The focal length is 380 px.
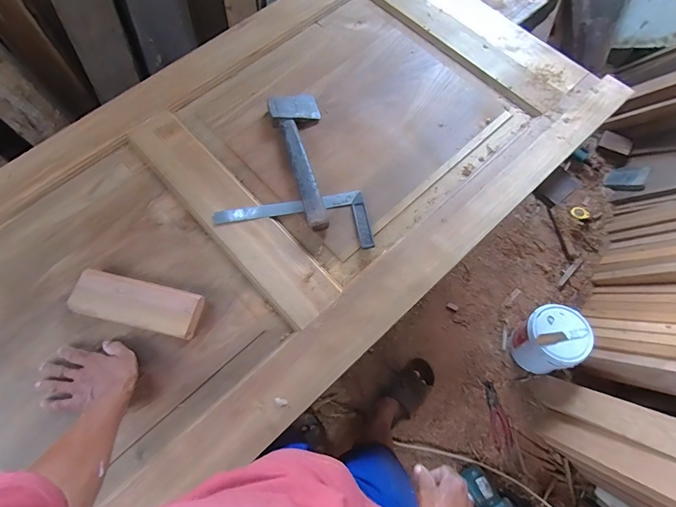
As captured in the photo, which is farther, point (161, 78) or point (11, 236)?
point (161, 78)

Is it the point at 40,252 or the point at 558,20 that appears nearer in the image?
the point at 40,252

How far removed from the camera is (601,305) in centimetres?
132.7

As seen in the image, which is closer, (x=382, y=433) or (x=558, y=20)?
(x=382, y=433)

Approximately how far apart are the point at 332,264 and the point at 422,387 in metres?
0.676

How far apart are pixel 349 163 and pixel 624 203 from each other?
4.037 feet

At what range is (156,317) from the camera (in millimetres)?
659

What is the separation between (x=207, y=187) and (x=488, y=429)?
3.694 feet

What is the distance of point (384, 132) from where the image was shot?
2.792 ft

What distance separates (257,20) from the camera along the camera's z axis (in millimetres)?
975

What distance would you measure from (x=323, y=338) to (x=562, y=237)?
46.71 inches

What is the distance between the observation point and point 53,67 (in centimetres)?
95.1

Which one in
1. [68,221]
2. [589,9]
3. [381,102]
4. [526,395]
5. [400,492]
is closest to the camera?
[400,492]

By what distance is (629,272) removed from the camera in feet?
4.212

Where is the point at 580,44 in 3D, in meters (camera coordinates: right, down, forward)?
(0.954, -0.822, 1.509)

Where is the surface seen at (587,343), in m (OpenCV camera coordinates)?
(0.730, 0.263, 1.118)

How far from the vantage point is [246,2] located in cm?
121.5

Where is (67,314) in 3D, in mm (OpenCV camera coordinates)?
(-488, 111, 690)

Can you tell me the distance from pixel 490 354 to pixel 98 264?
3.901 feet

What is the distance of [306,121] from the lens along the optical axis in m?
0.860

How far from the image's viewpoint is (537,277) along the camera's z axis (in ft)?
4.611

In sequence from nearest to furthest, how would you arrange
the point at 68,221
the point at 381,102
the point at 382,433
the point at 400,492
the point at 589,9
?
1. the point at 400,492
2. the point at 68,221
3. the point at 381,102
4. the point at 382,433
5. the point at 589,9

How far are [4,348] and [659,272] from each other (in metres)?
1.673
